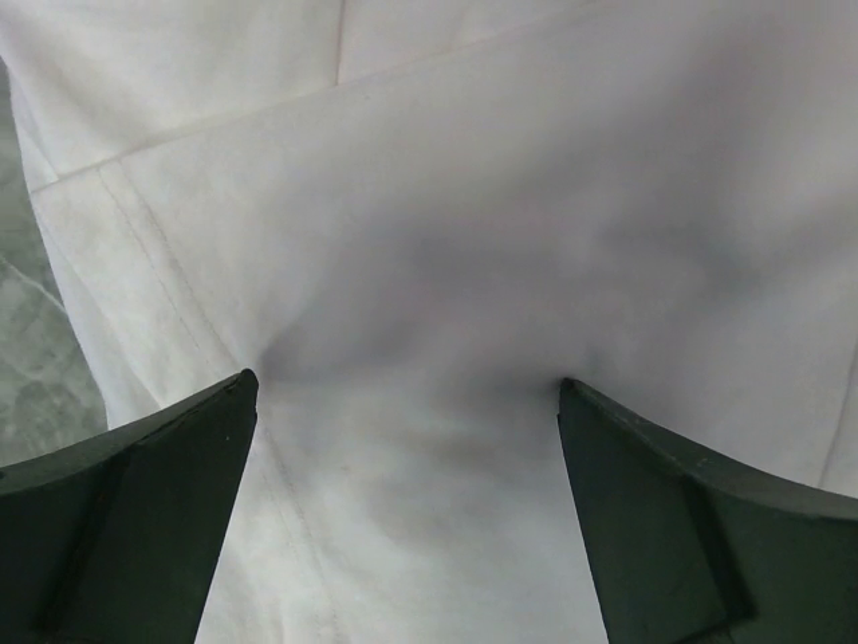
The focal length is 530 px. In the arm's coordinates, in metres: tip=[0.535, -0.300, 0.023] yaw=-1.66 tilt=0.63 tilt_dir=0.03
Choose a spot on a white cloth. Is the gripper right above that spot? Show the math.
White cloth: pixel (603, 193)
Going straight down, the gripper lands at: (408, 382)
Gap right in the image ≈ 0.050 m
Gap up in the image ≈ 0.055 m
Image right, in the arm's axes = (cos(yaw), sin(yaw)) = (cos(-1.66), sin(-1.66)) = (-0.089, -0.996)
Image up, in the arm's axes = (-sin(yaw), cos(yaw)) = (0.996, -0.089)
Move = gap right · image right + gap up · image up = 0.050 · (-0.089, -0.996) + 0.055 · (0.996, -0.089) = (0.050, -0.055) m
Target = tip + move = (0.535, -0.300) + (0.050, -0.055) = (0.585, -0.355) m
Length of the move = √(0.050² + (-0.055)²) = 0.074 m
Lined up (within 0.02 m)? 0.074 ≥ 0.02, so no
